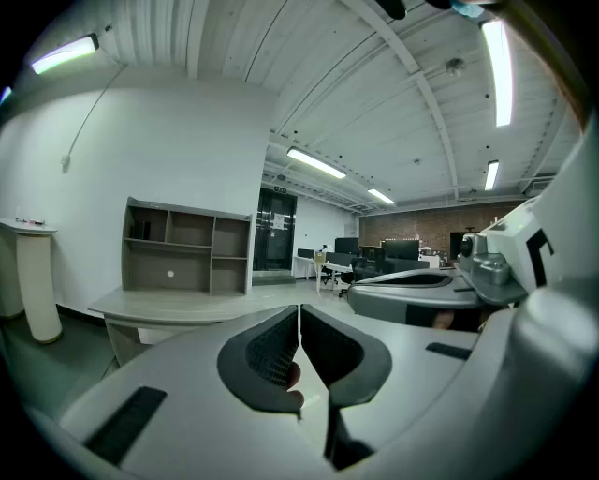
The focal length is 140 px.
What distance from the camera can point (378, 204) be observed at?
4.729 metres

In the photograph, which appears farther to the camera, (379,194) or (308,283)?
(308,283)

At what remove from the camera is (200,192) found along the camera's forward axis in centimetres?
90.2

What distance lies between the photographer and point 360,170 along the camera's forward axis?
2.868 metres

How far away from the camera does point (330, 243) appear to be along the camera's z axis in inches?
196.61

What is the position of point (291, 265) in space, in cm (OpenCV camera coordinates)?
(-18.9, 85.6, 418.4)

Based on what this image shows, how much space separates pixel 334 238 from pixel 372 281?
16.837ft

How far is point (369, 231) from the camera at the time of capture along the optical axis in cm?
533.0

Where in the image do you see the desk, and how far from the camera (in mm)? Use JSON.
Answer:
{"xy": [172, 306], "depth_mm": 572}

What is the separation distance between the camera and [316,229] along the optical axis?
4.713 meters

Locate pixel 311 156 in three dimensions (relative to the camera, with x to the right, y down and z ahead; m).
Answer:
(0.197, -1.197, 1.909)

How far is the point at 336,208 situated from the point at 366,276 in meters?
4.019

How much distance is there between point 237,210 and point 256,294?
7.281 ft

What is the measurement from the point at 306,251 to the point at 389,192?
307.4 centimetres

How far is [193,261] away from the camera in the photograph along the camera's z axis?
34.32 inches

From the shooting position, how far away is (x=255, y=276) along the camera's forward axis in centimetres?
356.8

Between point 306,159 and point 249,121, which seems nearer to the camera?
point 249,121

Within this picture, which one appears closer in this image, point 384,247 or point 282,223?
point 384,247
